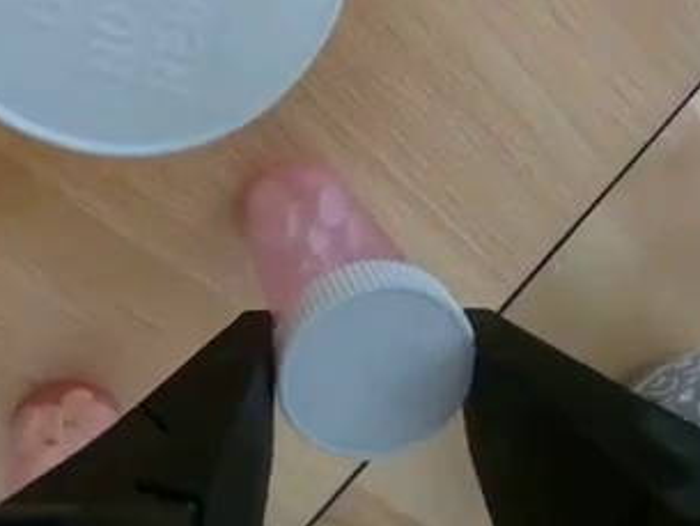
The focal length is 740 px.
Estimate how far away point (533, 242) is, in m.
0.178
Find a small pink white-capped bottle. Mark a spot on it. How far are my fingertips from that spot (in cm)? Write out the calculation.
Where the fingertips would meet: pixel (389, 352), depth ≈ 10.9 cm
Small pink white-capped bottle: pixel (375, 338), depth ≈ 9.4 cm
Ahead = object depth − fingertip depth = 9.4 − 10.9 = -1.5 cm
Right of the fingertips ≈ -0.3 cm
Down from the fingertips ≈ -0.4 cm
Total distance = √(ahead² + right² + down²) = √((-1.5)² + (-0.3)² + (-0.4)²) = 1.6 cm
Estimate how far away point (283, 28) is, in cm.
7.4
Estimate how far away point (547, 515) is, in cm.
7.6
